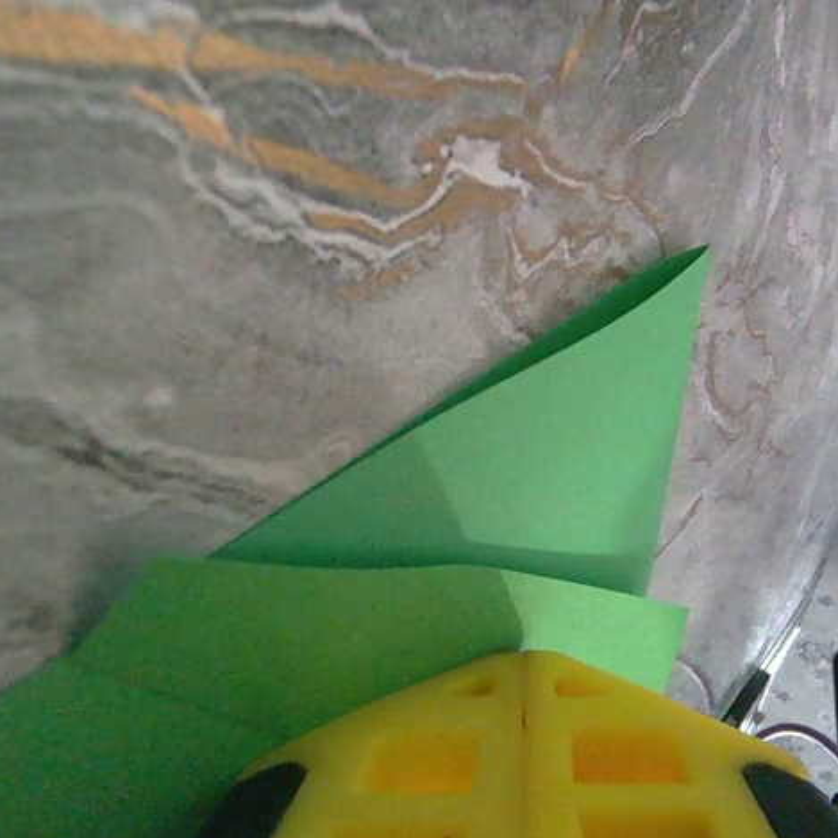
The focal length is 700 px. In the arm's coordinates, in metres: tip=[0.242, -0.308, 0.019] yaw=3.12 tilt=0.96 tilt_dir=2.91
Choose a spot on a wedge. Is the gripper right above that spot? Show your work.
Wedge: pixel (554, 465)
Where the gripper would land: (476, 667)
Error right in the picture ≈ 0.012 m
Error up in the picture ≈ 0.029 m
Picture right, in the arm's axes = (cos(yaw), sin(yaw)) = (cos(3.12), sin(3.12)) = (-1.000, 0.022)
Picture up, in the arm's axes = (-sin(yaw), cos(yaw)) = (-0.022, -1.000)
Move = error right × picture right + error up × picture up = 0.012 × (-1.000, 0.022) + 0.029 × (-0.022, -1.000) = (-0.013, -0.029) m
Goal = tip + move = (0.242, -0.308) + (-0.013, -0.029) = (0.229, -0.337) m
Length of the move = √((-0.013)² + (-0.029)²) = 0.032 m
Lined up (within 0.02 m)? 0.032 ≥ 0.02, so no
